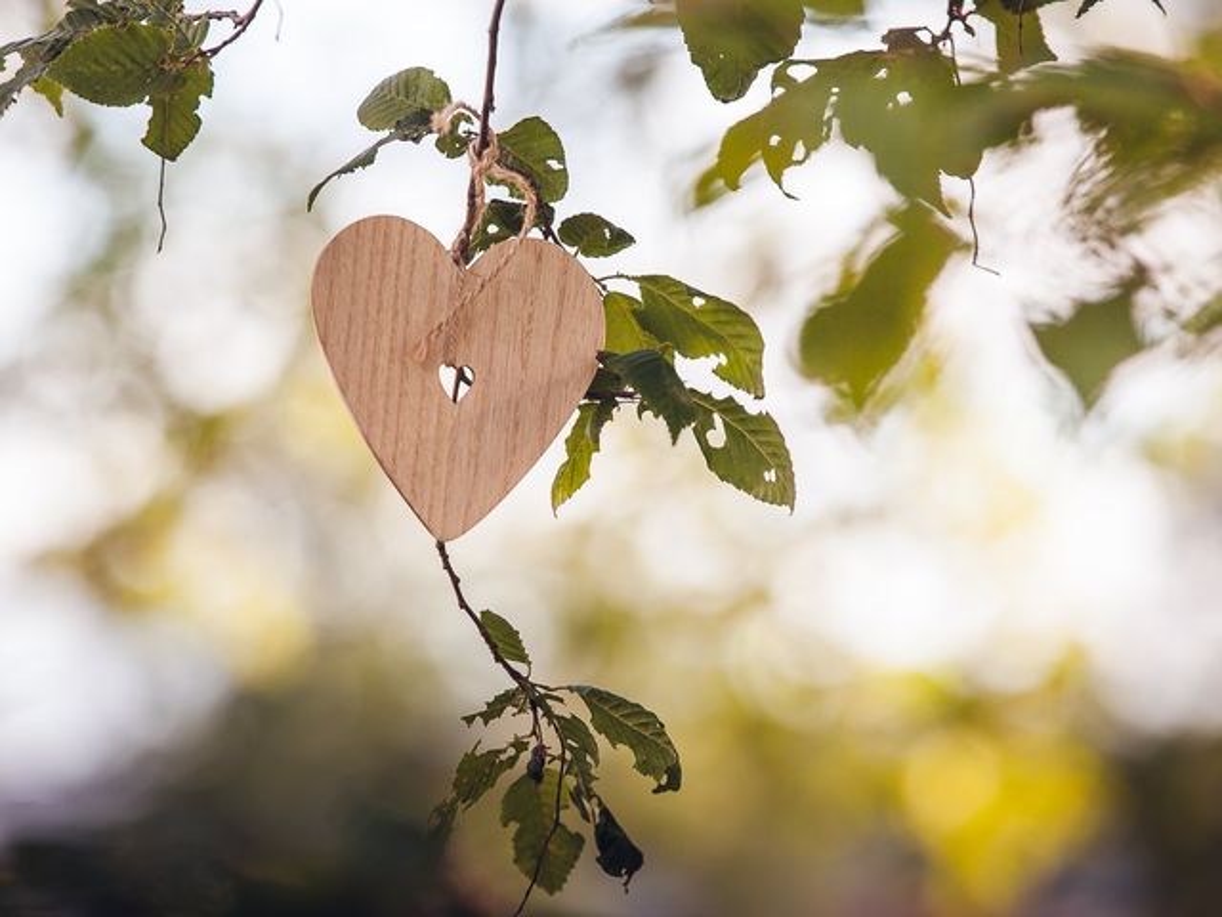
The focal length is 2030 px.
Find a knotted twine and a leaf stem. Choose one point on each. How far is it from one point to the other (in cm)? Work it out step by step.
Knotted twine: at (476, 214), depth ~ 63.3 cm
Leaf stem: at (482, 627), depth ~ 63.3 cm
Offset across the image ~ 12.9 cm
Depth offset = 63.3 - 63.3 = 0.0 cm
Distance = sqrt(offset across the image**2 + depth offset**2) = sqrt(12.9**2 + 0.0**2) = 12.9 cm
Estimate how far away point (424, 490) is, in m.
0.62
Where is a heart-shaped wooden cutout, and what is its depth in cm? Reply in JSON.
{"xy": [453, 327], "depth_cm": 62.4}
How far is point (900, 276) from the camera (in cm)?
51.0
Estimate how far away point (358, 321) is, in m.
0.61
